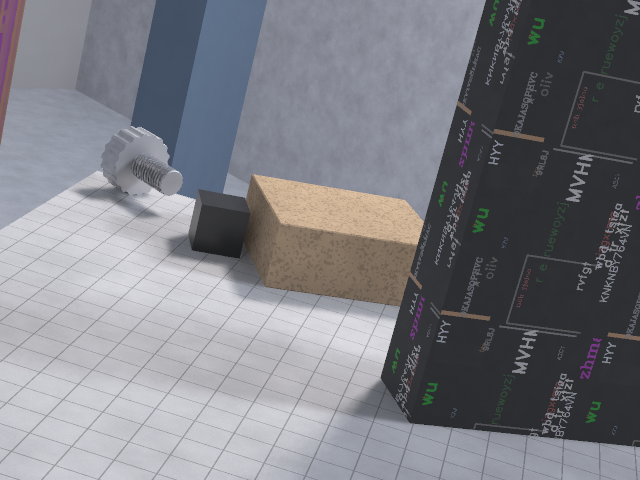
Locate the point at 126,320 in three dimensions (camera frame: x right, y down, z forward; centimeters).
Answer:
(-11.1, 4.6, 77.4)

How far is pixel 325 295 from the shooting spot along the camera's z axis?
2.928ft

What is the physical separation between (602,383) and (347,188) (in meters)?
3.17

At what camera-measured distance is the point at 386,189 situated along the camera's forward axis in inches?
150.32

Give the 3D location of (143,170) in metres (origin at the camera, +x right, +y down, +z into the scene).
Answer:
(-0.127, -0.050, 0.975)

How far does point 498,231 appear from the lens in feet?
2.31

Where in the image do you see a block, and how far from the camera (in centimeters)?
(218, 224), 91.0 centimeters

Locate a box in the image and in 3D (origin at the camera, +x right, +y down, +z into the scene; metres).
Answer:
[330,240], at (0.007, 0.000, 0.879)

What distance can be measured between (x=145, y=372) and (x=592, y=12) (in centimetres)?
29.6

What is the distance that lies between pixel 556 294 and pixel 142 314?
9.42 inches

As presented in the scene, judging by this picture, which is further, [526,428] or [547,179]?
[526,428]

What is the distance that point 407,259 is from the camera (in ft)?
2.94

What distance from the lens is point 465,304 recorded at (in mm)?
716

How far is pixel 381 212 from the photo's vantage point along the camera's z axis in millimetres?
946

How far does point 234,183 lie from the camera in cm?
418.3

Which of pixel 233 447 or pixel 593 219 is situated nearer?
pixel 233 447

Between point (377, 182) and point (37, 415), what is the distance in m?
3.22

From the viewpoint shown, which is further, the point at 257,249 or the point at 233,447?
the point at 257,249

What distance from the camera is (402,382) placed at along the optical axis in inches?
29.54
